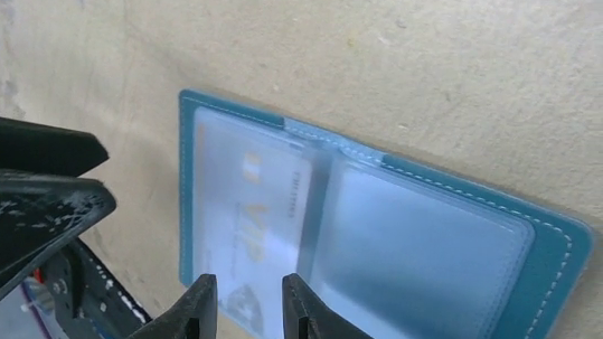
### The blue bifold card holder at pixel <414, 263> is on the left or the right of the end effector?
From what I can see, right.

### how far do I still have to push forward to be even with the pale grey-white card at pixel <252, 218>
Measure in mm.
Around 34 mm to go.

